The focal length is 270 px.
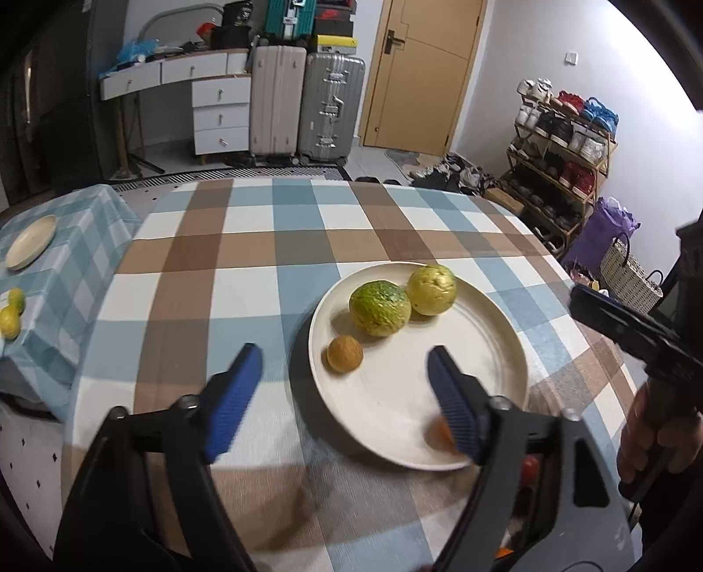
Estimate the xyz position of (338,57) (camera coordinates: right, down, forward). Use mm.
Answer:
(-36, -1243, 1178)

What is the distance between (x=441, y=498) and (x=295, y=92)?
170.2 centimetres

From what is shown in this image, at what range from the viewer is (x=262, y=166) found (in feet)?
5.04

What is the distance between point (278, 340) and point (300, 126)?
1586mm

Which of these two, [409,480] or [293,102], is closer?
[409,480]

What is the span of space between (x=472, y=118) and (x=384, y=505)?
9.017ft

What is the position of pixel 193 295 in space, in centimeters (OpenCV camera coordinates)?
(-14.6, 1.9, 23.4)

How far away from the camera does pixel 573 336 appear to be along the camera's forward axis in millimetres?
268

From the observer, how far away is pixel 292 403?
18.0 centimetres

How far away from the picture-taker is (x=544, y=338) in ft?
0.85

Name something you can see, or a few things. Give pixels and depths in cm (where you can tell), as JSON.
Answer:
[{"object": "orange fruit", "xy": [447, 438]}, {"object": "cream plate", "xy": [483, 352], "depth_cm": 23.2}, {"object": "small brown fruit", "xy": [345, 354], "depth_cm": 18.8}]

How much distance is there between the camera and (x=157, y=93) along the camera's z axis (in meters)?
1.27

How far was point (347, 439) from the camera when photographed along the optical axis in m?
0.17

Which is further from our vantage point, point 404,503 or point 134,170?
point 134,170

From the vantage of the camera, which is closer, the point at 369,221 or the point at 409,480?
the point at 409,480

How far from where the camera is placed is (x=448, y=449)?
6.20 inches

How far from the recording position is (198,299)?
23.2 cm

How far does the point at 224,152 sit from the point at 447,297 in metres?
1.73
